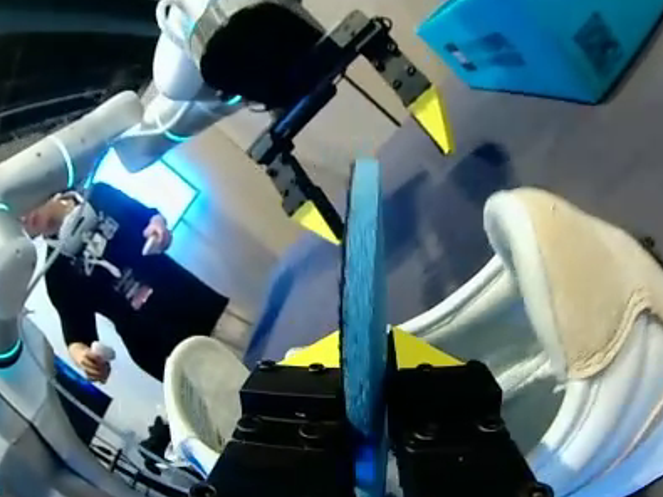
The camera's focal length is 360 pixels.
What distance is point (235, 222) from the camera at?
around 82.8 in
What distance separates point (417, 153) from the camera?
around 22.1 in
Guess how far point (232, 271) is from the lens.
around 86.8 in
What's the distance from my viewpoint to point (175, 219)?
around 78.4 in
distance from camera to point (198, 66)?
around 7.1 in
Which is farther away in this picture, point (284, 163) or point (422, 239)?
point (422, 239)
